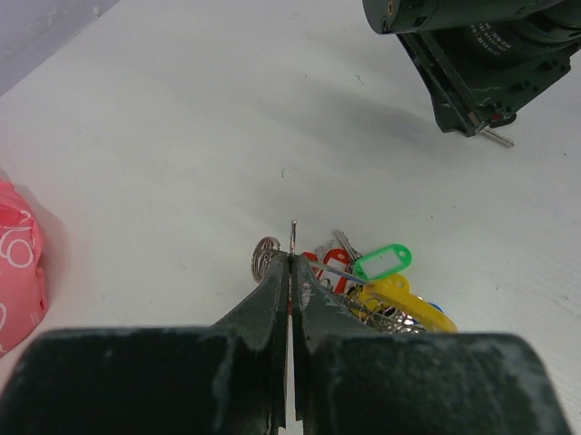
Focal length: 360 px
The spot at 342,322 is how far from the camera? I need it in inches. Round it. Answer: 3 inches.
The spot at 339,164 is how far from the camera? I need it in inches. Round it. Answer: 13 inches.
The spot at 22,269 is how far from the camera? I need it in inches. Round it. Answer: 11 inches.
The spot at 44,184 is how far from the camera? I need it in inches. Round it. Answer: 14 inches.
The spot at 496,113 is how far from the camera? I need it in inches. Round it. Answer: 8 inches.
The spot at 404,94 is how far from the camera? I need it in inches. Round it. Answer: 14 inches.
